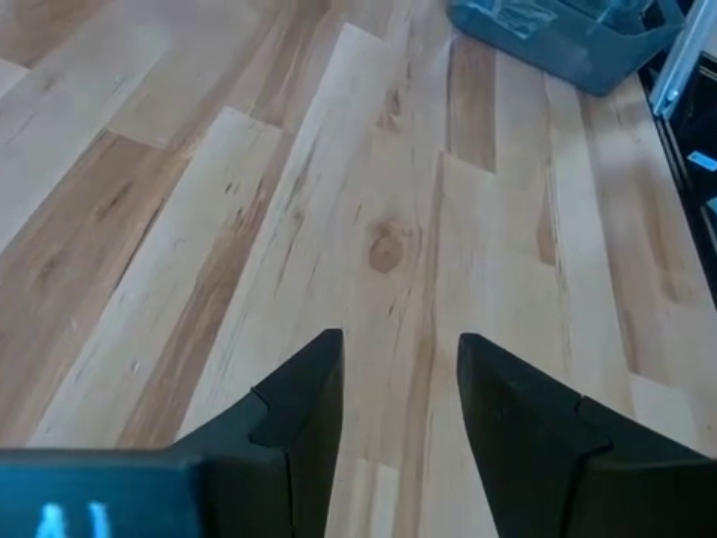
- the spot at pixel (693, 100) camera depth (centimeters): 56
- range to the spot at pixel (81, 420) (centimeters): 17
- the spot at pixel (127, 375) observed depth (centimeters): 18
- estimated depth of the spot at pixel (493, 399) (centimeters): 9
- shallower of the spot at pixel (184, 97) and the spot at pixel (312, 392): spot at pixel (312, 392)
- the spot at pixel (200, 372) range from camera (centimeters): 19
